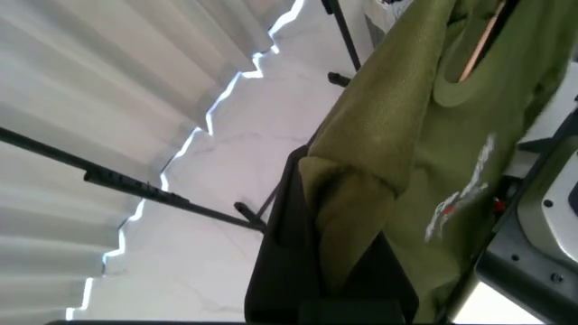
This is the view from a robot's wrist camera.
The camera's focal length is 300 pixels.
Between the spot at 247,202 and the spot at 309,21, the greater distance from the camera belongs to the spot at 309,21.
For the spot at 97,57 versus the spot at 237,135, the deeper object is the spot at 237,135.
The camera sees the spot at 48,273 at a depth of 1.3 m.
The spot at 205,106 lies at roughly 1.6 m from the camera.
